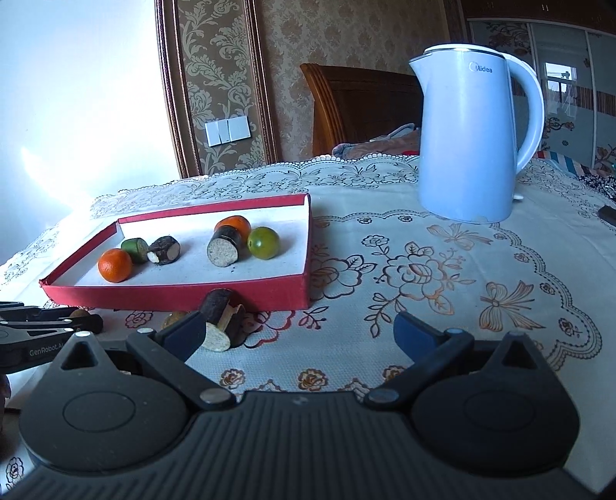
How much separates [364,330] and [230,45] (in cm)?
113.8

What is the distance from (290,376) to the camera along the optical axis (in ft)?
0.569

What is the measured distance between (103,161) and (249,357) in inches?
39.37

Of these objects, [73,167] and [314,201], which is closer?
[314,201]

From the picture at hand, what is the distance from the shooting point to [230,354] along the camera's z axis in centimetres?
19.7

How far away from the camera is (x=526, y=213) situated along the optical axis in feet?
1.089

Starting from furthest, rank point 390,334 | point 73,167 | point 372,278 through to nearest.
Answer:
point 73,167
point 372,278
point 390,334

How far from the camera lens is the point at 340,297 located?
0.238m

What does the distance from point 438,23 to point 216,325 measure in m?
2.977

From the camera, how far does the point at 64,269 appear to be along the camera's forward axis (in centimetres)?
29.2

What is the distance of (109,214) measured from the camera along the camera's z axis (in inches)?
22.41

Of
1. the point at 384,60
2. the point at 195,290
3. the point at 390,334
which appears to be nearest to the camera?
the point at 390,334

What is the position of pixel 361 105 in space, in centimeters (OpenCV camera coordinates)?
(32.0, -71.1, 134.1)

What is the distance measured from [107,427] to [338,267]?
25.2 centimetres

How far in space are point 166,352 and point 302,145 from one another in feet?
4.411

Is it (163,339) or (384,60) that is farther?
(384,60)

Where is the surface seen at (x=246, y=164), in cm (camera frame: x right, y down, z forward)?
(-21.3, -32.1, 112.2)

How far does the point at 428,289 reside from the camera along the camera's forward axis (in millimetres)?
231

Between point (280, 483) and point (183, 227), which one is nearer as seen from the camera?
point (280, 483)

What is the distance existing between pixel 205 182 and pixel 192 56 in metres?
0.574

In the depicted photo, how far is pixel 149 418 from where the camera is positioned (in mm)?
44

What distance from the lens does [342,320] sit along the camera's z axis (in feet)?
0.701

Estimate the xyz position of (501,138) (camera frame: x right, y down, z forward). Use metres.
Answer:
(0.261, -0.135, 0.284)
